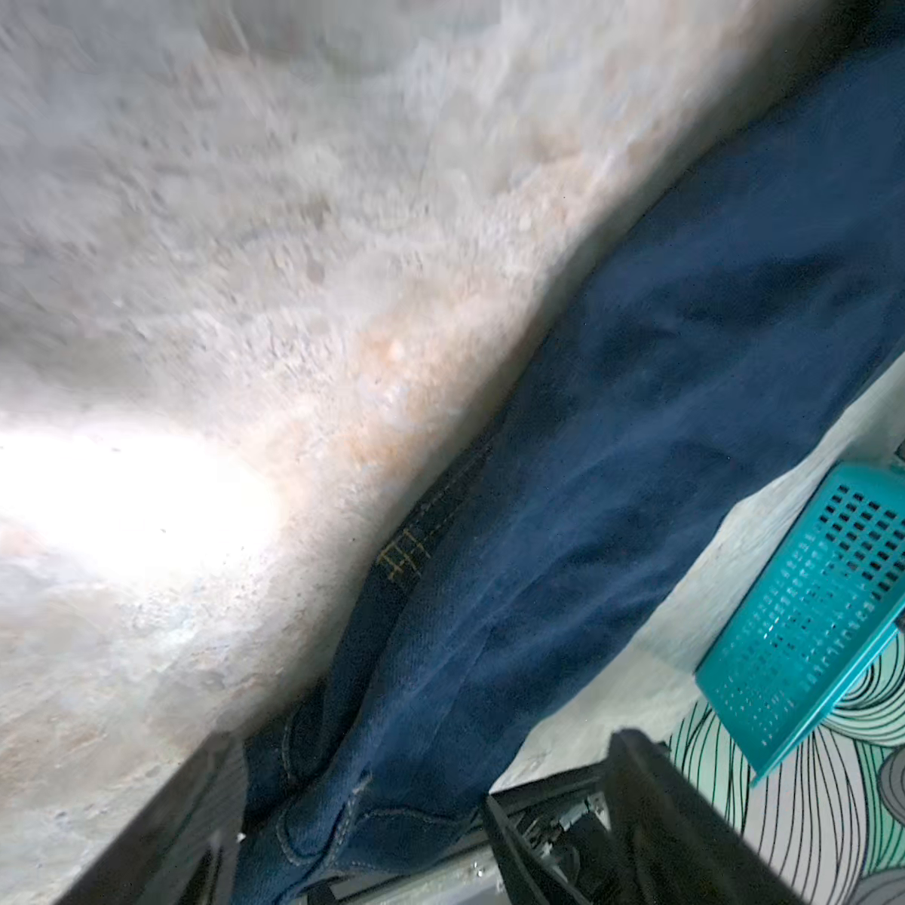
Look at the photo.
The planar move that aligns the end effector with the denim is 13.0 cm right and 5.7 cm up.
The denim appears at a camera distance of 19.0 cm.
